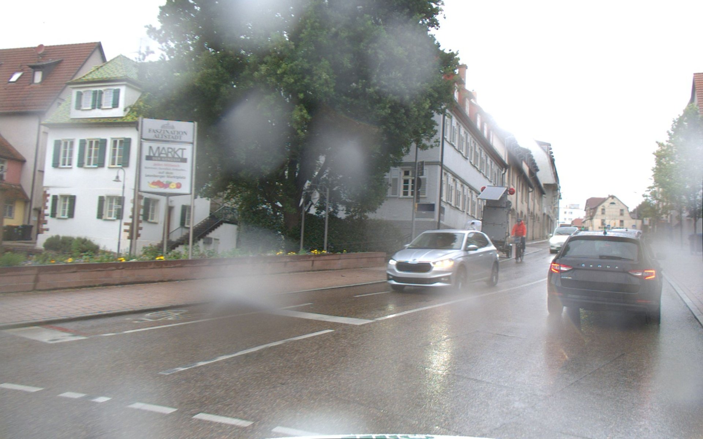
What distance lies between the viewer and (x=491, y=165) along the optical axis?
1639 inches

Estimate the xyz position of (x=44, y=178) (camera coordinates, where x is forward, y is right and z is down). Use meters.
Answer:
(44.10, -23.37, -2.65)

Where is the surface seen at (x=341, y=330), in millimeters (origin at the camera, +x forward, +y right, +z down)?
(8298, -230, 1537)

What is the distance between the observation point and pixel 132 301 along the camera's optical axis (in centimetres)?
1068

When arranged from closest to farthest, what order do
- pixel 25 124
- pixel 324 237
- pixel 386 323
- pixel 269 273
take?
pixel 386 323
pixel 269 273
pixel 324 237
pixel 25 124

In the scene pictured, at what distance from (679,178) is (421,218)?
19676 millimetres

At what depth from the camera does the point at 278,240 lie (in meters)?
22.6

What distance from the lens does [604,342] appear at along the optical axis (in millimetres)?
8805

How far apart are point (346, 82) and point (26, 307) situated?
1317 centimetres

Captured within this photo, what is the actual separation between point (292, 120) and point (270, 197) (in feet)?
16.6

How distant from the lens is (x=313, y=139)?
20416mm

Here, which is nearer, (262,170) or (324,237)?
(262,170)

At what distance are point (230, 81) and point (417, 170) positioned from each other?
9.15 meters

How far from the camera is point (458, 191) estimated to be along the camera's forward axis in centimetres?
3212

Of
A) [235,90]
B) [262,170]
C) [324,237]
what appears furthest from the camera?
[324,237]

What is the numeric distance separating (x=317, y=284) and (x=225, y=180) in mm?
8547

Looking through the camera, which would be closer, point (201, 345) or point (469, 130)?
point (201, 345)

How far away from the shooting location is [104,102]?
3609cm

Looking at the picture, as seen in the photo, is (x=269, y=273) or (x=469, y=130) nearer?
(x=269, y=273)

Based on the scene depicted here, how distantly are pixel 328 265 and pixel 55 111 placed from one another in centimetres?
3554

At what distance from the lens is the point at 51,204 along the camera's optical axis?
121 feet

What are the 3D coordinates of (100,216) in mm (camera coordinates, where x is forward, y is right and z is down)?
(35138, -15247, -6)

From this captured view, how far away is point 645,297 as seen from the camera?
29.1 feet
